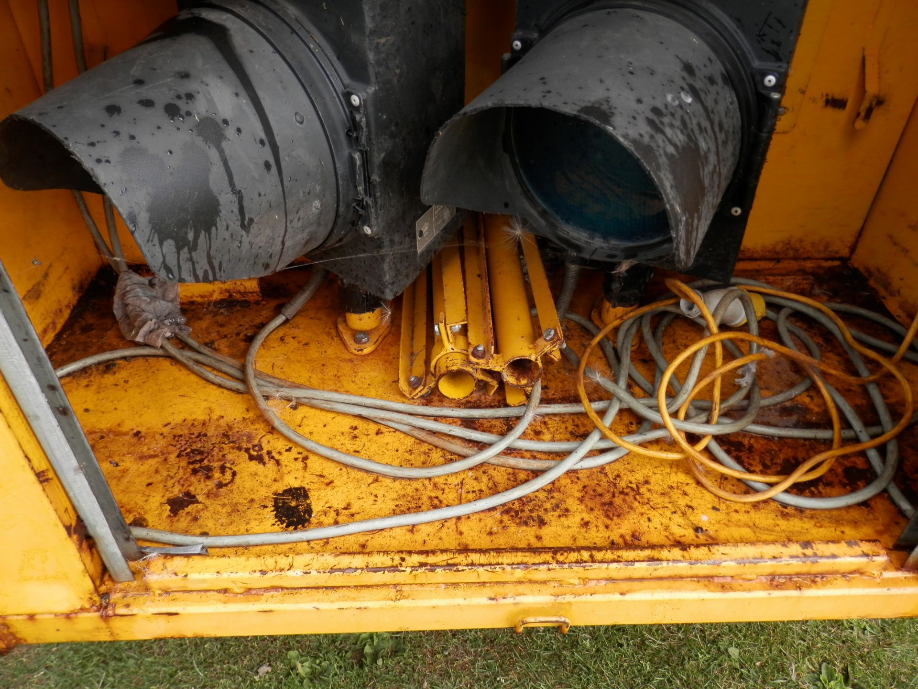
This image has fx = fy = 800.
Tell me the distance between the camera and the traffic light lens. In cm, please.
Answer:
76.9cm
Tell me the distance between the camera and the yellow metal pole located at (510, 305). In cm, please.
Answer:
92.2cm
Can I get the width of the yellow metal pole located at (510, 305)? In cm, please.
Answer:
4.1cm
